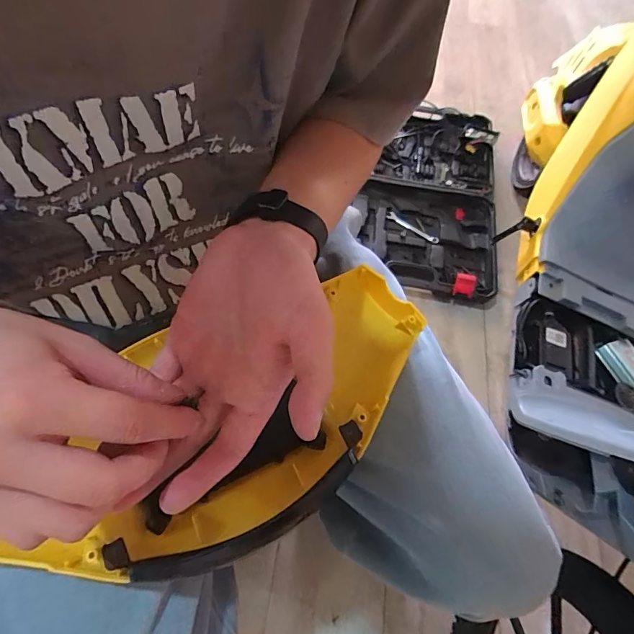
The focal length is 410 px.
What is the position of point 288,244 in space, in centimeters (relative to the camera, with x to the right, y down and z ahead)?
(-1.6, -4.0, 22.7)

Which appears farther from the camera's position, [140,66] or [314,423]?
[140,66]

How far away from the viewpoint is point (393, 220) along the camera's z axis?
104.4 centimetres

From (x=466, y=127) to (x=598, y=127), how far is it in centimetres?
55.3

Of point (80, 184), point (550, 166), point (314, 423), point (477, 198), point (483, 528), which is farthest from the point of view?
point (477, 198)

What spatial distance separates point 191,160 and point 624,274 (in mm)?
744

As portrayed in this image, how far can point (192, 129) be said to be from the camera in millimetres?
275

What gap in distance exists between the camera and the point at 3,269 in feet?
0.926

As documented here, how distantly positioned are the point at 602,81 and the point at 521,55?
31.59 inches

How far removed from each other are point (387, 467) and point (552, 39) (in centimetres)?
169.7

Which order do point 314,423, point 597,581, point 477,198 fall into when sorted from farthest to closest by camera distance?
1. point 477,198
2. point 597,581
3. point 314,423

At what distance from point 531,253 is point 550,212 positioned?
79 millimetres

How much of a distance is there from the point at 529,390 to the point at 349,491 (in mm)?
374

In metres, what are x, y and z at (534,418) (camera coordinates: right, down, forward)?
(0.284, 0.133, 0.533)

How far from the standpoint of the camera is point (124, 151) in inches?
10.46

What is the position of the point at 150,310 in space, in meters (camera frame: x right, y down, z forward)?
(-0.144, -0.006, 0.354)

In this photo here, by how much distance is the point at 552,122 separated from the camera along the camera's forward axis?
848 mm

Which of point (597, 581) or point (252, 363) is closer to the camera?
point (252, 363)

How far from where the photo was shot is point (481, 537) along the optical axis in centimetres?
30.1

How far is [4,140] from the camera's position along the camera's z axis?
218 mm

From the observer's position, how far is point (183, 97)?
24.9 centimetres

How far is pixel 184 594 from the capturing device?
1.045ft

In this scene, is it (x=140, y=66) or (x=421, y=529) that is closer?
(x=140, y=66)
